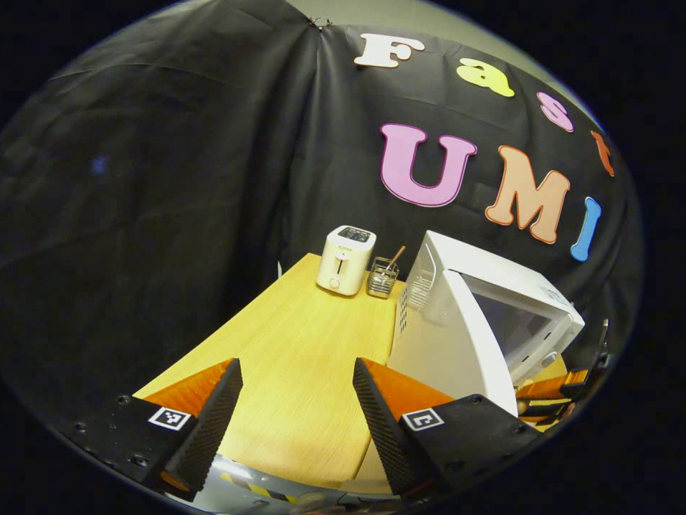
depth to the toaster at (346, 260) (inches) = 23.2
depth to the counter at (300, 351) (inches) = 15.1
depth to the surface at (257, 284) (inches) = 32.8
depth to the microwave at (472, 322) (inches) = 8.1
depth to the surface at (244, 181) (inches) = 21.8
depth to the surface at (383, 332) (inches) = 20.0
